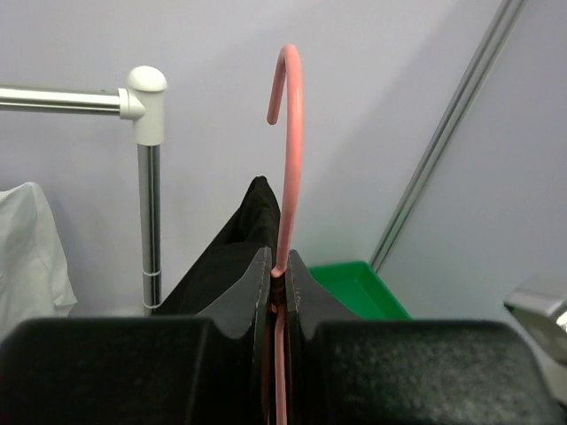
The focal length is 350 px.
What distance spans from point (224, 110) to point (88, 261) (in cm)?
35.8

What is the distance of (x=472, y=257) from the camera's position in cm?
74.7

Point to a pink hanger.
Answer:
[292, 133]

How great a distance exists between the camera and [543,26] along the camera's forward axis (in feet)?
2.015

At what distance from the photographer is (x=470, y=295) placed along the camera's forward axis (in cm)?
75.5

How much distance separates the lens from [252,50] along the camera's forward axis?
0.510m

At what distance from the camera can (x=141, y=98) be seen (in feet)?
0.918

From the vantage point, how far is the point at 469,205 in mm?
751

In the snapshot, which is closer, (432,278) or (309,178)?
(309,178)

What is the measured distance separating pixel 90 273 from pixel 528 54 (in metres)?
0.902

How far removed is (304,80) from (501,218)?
1.576 ft

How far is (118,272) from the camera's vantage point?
0.644 m

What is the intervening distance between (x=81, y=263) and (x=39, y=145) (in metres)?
0.226

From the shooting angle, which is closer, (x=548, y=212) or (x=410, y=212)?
(x=548, y=212)

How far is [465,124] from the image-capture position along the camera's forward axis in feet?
2.458

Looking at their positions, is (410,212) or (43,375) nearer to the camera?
(43,375)

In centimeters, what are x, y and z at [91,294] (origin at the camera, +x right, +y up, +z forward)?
(-36.6, -14.9, 65.0)

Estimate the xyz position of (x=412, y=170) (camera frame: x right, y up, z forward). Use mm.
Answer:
(308, 109, 831)
